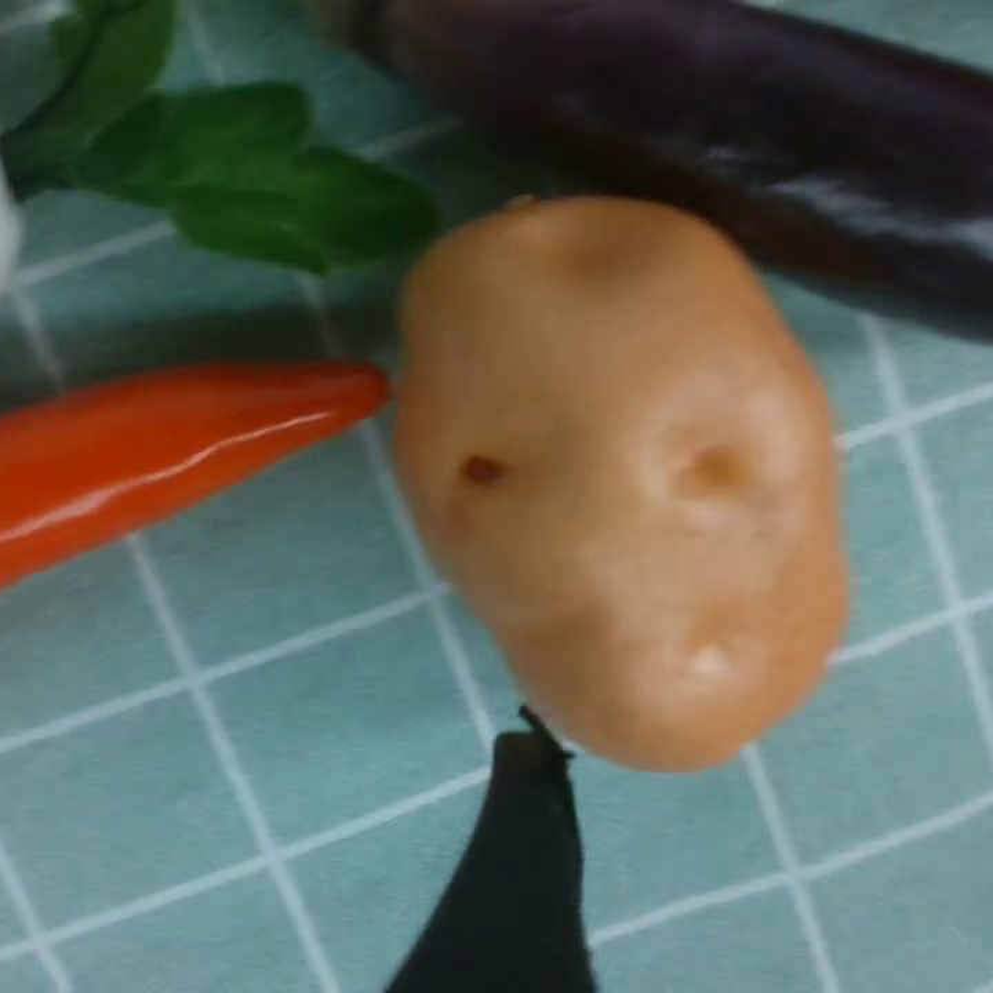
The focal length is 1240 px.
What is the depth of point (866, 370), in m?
0.231
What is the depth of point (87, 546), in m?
0.210
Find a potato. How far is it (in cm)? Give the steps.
Location: (617, 439)
Opposite edges: (474, 222), (781, 719)
Size in the image = sqrt((781 - 474)^2 + (719 - 222)^2) = 584 px
Physical size ≈ 8.7 cm
Depth = focal length * physical size / size in the image = 1240 * 8.7 / 584 = 18.5 cm
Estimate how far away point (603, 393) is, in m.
0.171
